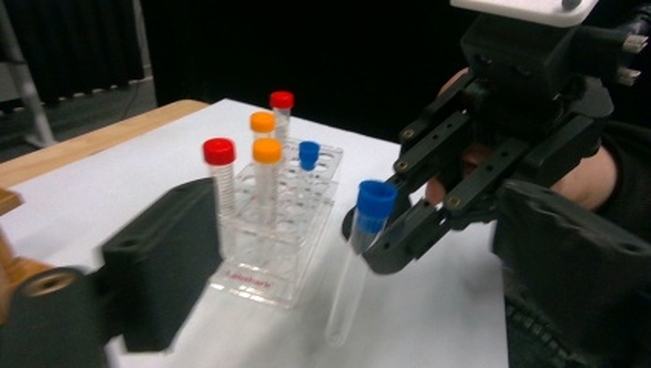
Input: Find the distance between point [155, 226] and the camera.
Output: 7.3cm
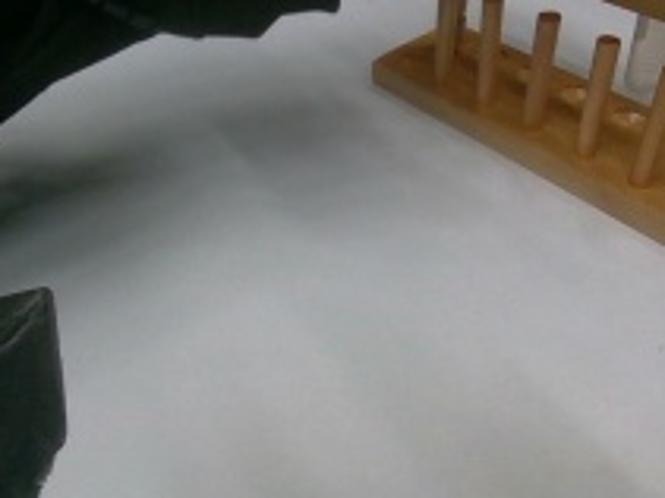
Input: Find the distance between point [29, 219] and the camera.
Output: 34.2cm
